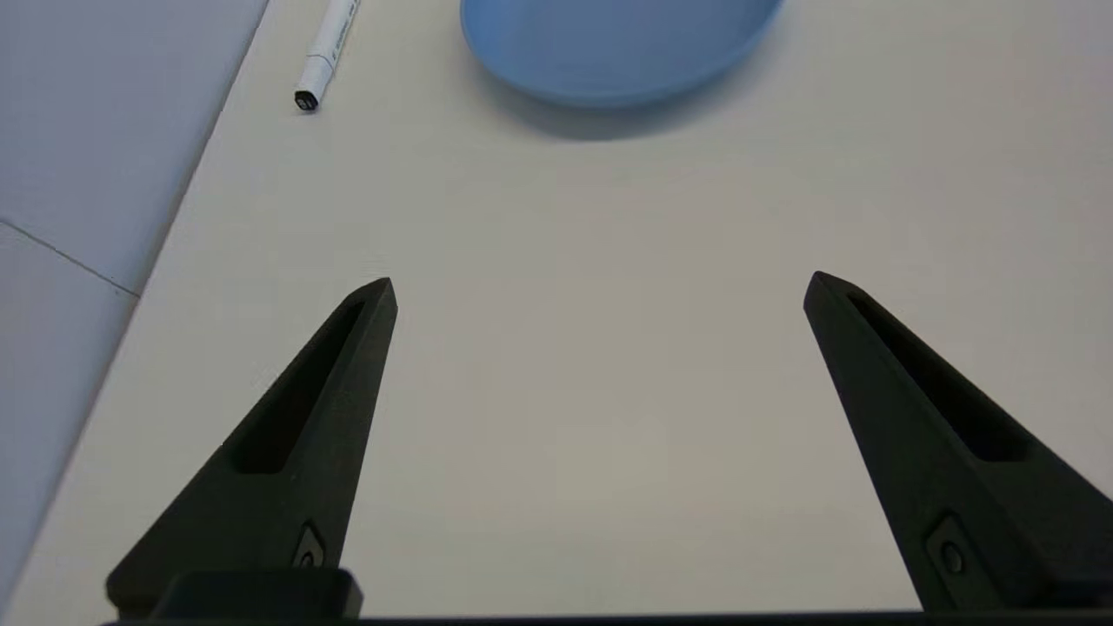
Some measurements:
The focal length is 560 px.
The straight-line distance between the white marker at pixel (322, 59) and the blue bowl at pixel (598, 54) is 192 millimetres.
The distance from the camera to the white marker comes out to 385 millimetres.
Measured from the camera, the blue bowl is 353 millimetres away.
